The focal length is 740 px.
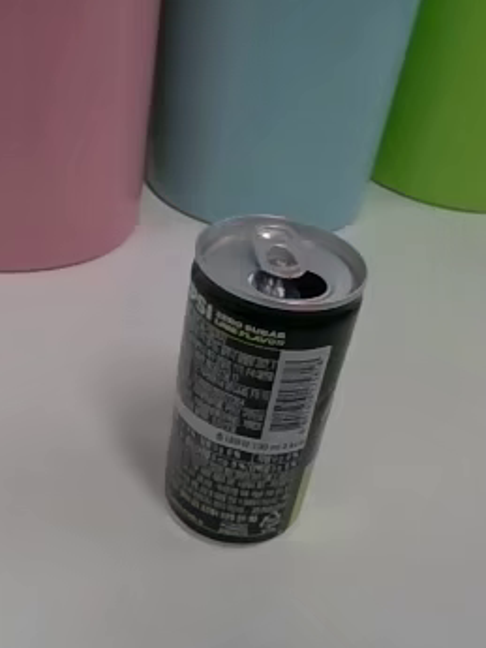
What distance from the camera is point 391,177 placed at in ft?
1.783

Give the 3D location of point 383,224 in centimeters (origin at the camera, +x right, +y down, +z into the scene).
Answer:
(9.5, -6.7, 50.1)

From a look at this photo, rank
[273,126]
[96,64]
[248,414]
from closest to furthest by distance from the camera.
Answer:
[248,414]
[96,64]
[273,126]

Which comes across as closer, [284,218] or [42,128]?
[284,218]

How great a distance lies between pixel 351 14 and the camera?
389mm

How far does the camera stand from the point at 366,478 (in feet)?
0.967

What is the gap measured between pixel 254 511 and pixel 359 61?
0.271 meters

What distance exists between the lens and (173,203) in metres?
0.473

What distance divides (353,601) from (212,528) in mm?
53

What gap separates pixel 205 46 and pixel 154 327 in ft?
0.527

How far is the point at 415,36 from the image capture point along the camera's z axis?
48.9 cm

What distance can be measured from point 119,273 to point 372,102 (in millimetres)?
179

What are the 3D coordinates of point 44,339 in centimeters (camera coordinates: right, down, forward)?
(-9.2, 0.7, 34.3)

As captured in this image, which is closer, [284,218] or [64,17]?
[284,218]

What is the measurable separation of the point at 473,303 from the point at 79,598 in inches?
11.44

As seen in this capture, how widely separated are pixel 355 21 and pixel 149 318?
190mm

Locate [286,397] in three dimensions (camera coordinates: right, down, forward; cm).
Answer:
(1.3, 2.2, 21.8)

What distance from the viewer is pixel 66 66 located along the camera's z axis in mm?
336

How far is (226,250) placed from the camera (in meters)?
0.225

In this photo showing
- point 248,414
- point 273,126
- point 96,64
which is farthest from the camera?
point 273,126

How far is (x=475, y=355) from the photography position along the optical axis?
0.384m

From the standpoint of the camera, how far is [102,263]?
404mm

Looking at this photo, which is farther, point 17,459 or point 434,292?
point 434,292
